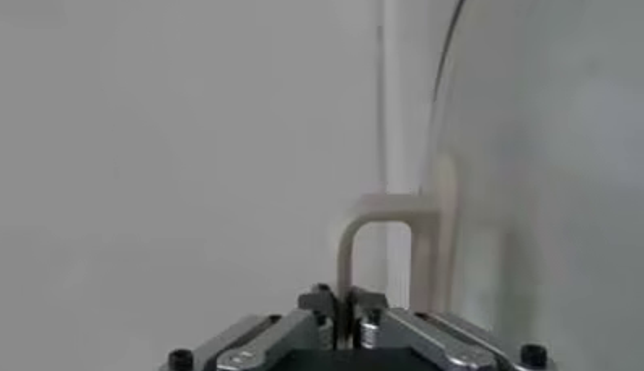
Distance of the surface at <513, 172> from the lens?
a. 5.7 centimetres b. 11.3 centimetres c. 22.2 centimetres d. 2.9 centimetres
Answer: c
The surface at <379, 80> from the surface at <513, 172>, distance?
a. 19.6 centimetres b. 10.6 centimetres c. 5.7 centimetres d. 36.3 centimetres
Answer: d
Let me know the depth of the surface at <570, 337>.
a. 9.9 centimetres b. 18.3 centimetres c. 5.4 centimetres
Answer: b
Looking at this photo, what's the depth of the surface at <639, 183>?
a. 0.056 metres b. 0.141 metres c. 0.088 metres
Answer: b
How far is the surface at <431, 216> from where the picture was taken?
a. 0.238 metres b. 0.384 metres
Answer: a
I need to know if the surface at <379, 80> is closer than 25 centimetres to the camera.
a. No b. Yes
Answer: a
